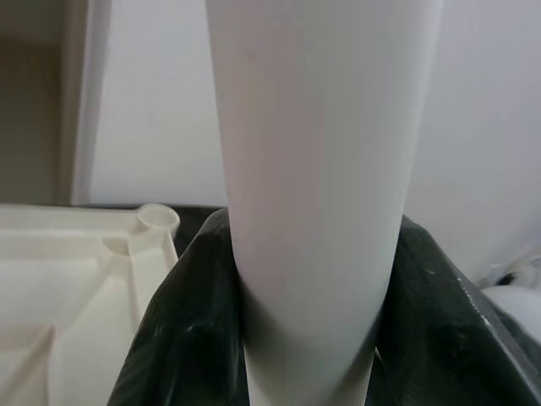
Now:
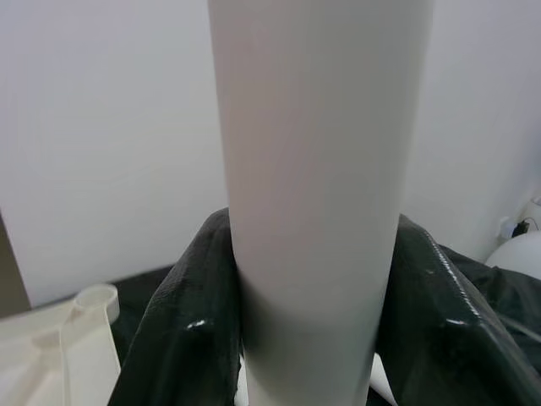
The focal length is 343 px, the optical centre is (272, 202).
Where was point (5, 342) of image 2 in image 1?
[71, 232]
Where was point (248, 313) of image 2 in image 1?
on the gripper
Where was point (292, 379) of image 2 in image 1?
on the gripper
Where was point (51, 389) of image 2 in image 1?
[107, 294]
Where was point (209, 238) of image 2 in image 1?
on the gripper
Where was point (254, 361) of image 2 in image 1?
on the gripper
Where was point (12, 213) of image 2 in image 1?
[121, 107]
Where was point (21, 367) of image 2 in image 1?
[76, 261]
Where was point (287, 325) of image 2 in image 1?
moved
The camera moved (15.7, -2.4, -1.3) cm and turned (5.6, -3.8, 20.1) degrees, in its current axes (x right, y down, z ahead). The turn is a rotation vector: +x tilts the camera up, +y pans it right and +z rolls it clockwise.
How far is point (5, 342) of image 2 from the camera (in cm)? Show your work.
In image 1: (71, 232)
Lens distortion: small
Corrected for the turn = (71, 232) rotated by (-5.6, 3.8, -20.1) degrees = (124, 327)
Shift in x = 124 - 5 = 119 px
Pixels from centre = 124 - 272 = -148 px
Depth = (focal length · move right - pixels from centre · move ahead) / shift = (343 · 15.7 - (-148) · (-1.3)) / 119 = (5385.1 - 192.4) / 119 = 5192.7 / 119 = 43.6 cm
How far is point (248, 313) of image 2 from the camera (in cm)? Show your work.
In image 1: it moves with the camera, so can't triangulate
Depth by eye ≈ 7.0 cm
